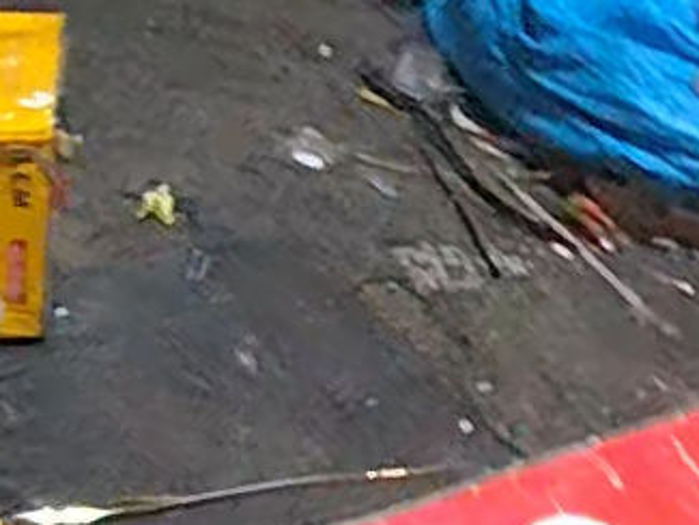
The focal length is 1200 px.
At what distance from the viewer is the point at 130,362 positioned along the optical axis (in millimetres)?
1082

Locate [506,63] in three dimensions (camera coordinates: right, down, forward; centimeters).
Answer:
(19.0, -24.3, 148.6)

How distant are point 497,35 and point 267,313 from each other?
53.4cm

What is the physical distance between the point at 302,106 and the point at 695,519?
1.117m

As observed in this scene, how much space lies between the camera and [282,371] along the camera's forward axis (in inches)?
44.25

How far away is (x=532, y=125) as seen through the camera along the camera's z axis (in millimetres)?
1444

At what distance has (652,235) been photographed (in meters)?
1.385

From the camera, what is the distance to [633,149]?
138.1 cm

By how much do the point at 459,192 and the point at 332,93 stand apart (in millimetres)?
237

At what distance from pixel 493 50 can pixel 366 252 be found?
36.0 cm

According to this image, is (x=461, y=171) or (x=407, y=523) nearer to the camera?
(x=407, y=523)

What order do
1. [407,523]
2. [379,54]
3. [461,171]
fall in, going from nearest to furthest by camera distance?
[407,523]
[461,171]
[379,54]

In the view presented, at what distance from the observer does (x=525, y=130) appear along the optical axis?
4.749ft

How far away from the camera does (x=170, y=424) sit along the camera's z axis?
1090mm

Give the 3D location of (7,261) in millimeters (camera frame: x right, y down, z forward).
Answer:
(-292, -1, 1009)

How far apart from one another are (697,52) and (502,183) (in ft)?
0.859

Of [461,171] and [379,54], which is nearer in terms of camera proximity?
[461,171]

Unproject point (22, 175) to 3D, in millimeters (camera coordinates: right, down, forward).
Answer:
(-270, -72, 975)

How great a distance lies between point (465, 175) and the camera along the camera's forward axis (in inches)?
57.40

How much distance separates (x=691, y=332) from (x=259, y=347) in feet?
1.602

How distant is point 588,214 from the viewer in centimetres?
139.0

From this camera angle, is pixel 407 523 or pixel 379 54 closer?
pixel 407 523

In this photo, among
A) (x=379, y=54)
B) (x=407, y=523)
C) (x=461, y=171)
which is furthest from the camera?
(x=379, y=54)
